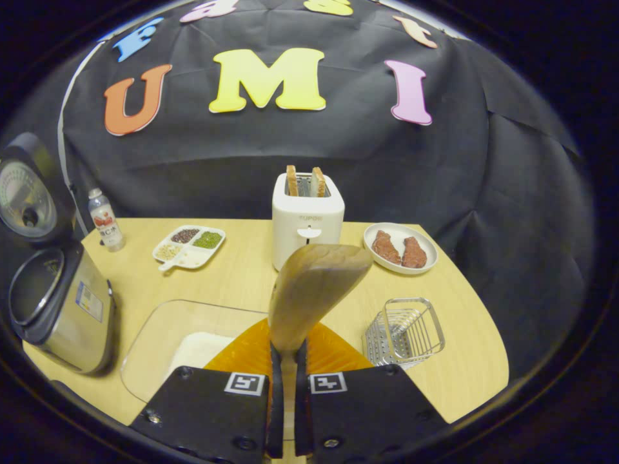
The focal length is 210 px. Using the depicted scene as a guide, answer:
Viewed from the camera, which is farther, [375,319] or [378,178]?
[378,178]

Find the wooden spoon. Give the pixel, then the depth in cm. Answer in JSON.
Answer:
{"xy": [314, 290], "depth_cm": 7.8}

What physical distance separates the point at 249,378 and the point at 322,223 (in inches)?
11.27

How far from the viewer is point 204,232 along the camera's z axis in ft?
1.585

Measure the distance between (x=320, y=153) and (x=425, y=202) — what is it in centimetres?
46.0

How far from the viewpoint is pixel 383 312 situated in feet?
0.789

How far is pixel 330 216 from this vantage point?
12.99 inches

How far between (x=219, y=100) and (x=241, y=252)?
533mm

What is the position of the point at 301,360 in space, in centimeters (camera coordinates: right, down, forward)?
(-0.2, 7.2, 8.3)

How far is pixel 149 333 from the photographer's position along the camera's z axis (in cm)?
21.9

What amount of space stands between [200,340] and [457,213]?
1.032 metres

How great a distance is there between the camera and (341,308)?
1.101ft

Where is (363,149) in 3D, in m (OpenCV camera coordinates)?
(0.181, -0.299, 0.604)

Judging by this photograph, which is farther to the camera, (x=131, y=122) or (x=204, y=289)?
(x=131, y=122)

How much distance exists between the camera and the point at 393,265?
417 mm

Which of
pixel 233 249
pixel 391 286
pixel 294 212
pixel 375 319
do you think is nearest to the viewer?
pixel 375 319

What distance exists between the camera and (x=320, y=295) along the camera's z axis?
0.079 m

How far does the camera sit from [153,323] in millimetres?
241

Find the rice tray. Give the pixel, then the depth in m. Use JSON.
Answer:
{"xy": [172, 341], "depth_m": 0.224}
